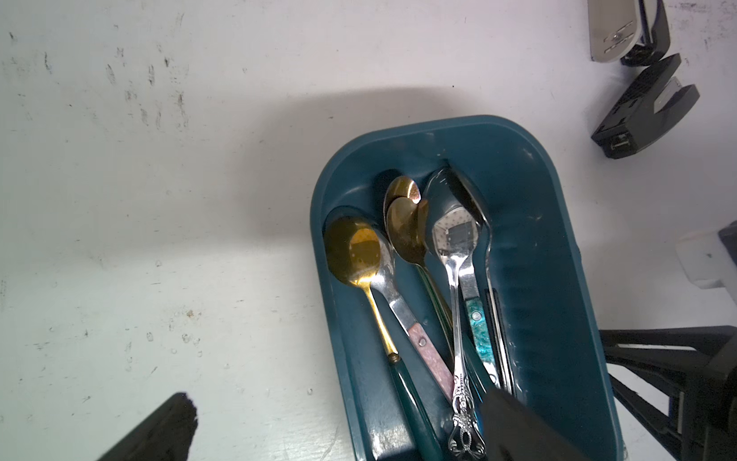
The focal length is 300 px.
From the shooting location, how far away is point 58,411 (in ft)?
0.546

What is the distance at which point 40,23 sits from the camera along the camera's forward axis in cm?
18.5

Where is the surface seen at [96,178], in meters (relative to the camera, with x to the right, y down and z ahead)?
(-0.183, -0.032, 0.185)

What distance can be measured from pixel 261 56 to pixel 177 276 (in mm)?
166

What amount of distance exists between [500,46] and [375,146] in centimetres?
19.6

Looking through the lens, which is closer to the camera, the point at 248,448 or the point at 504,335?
the point at 248,448

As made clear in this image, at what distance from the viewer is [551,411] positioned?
0.235 m

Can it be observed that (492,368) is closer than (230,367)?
No

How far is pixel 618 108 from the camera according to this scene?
1.019ft

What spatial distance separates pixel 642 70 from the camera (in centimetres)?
34.1

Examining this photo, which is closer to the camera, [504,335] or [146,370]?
[146,370]

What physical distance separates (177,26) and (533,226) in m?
0.292

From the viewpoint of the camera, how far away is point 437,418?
0.768 feet

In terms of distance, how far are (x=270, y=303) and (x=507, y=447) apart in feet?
0.541

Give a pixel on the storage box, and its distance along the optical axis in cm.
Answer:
(567, 249), 20.6 cm

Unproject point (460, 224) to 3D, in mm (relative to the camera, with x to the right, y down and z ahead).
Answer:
(68, -4, 233)

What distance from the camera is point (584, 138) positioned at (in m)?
0.310

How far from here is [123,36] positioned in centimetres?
20.0
